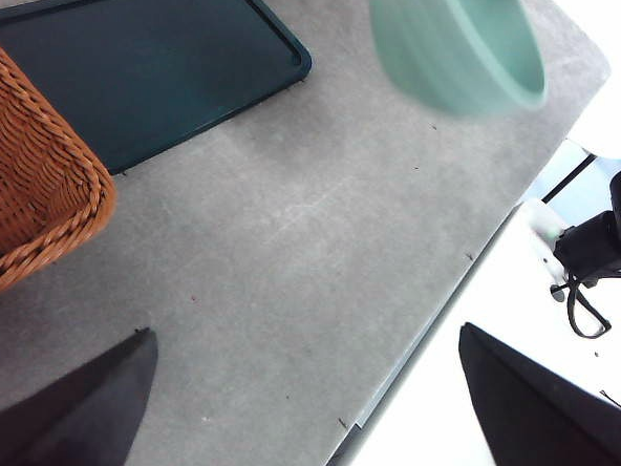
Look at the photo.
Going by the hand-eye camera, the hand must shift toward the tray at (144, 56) up.
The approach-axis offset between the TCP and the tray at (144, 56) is 0.338 meters.
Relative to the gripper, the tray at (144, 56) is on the left.
